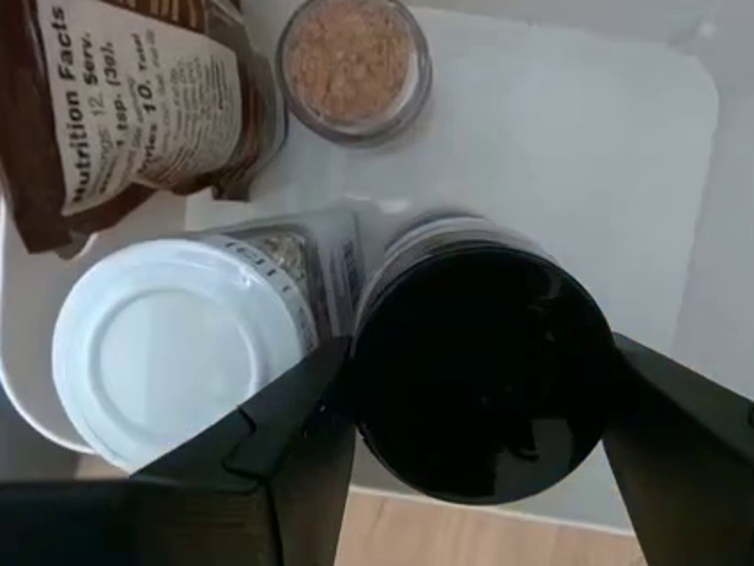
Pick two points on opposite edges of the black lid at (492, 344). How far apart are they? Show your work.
True span ≈ 4.2 cm
Endpoints: (419, 490), (540, 249)
Apparent span = √((540 − 419)² + (490 − 249)²) = 270 px
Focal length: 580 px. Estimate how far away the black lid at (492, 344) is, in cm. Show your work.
Distance from the camera = focal length × true span ÷ apparent span = 580 × 4.2 ÷ 270 = 9.0 cm
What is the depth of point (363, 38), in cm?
13.7
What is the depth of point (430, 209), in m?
0.20
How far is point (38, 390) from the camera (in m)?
0.13
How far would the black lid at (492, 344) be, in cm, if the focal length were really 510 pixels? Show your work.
Distance from the camera = focal length × true span ÷ apparent span = 510 × 4.2 ÷ 270 = 7.9 cm
